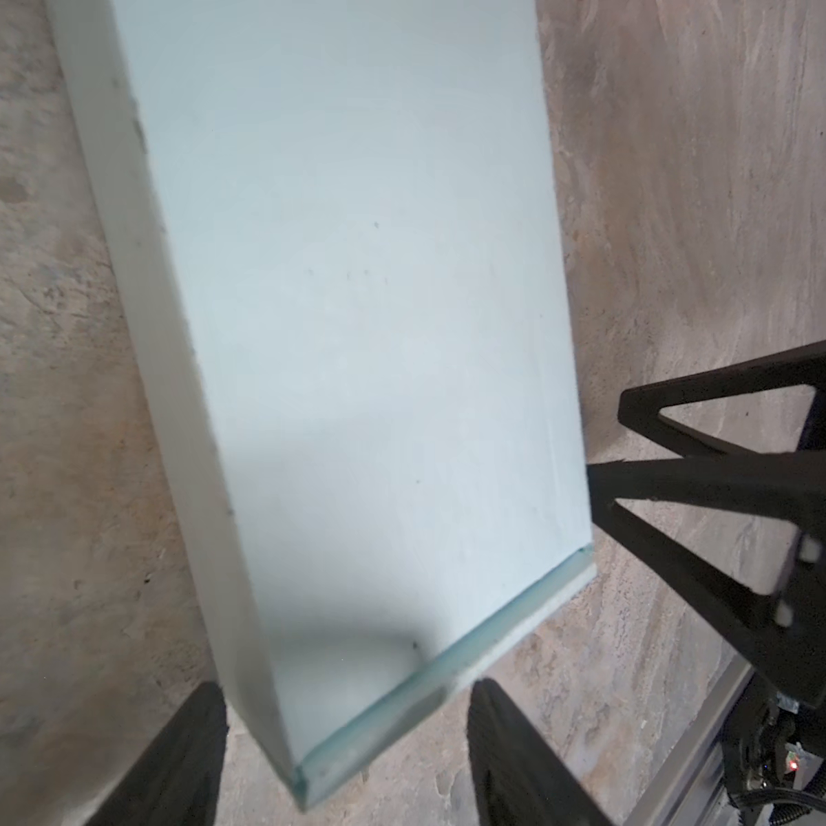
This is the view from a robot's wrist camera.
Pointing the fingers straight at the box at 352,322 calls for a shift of 0.2cm to the right and 6.8cm up.
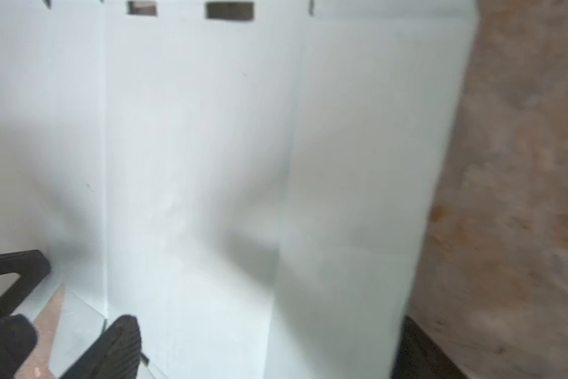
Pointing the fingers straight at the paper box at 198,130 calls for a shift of 1.8cm to the left and 3.8cm up.
